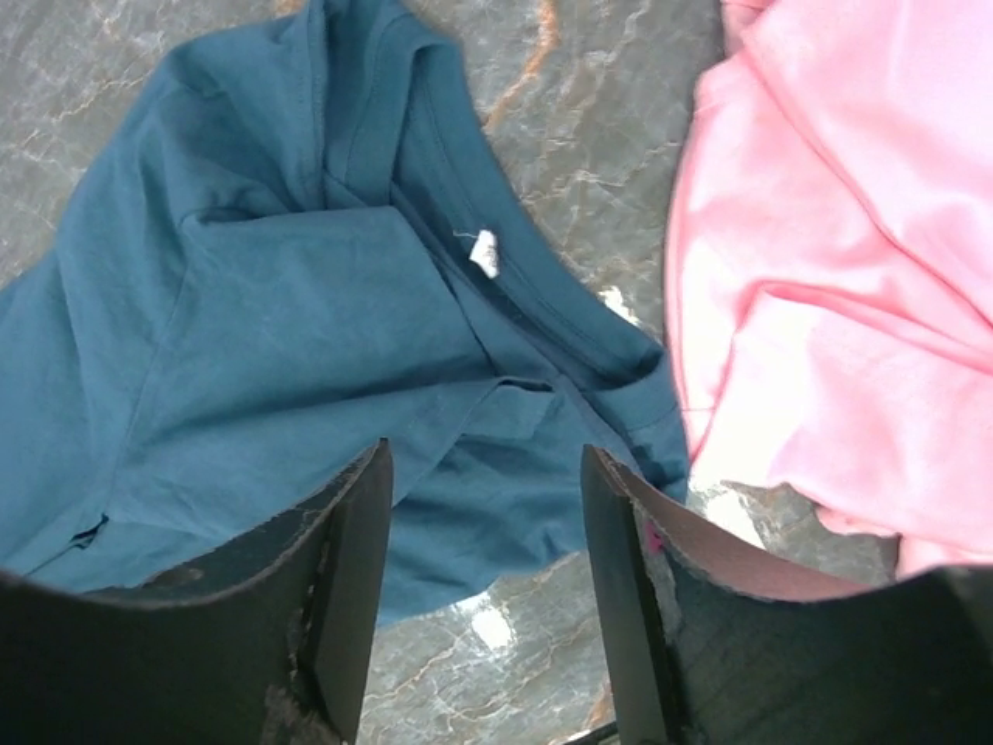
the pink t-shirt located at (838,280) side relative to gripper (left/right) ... right
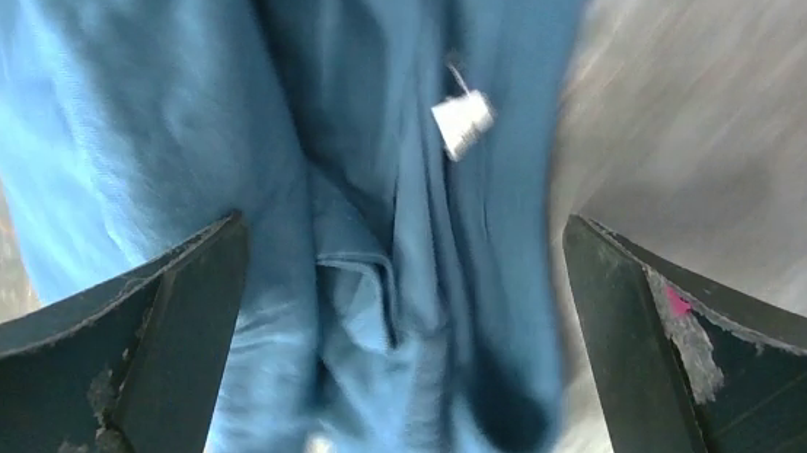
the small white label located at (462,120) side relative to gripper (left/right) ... right
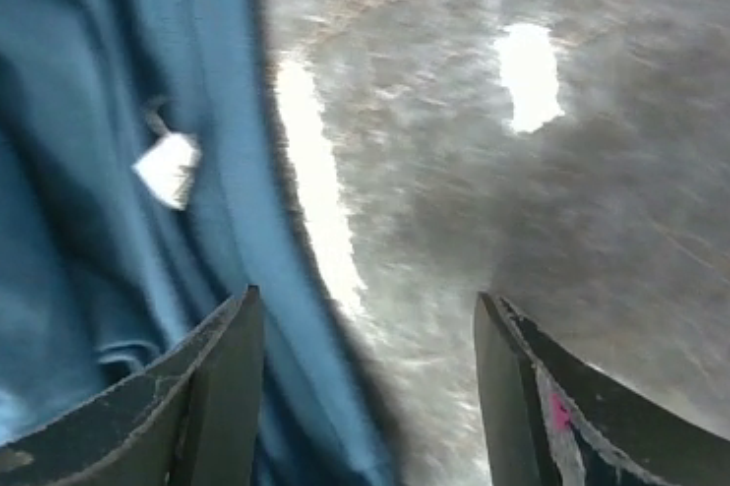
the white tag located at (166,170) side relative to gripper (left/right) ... left
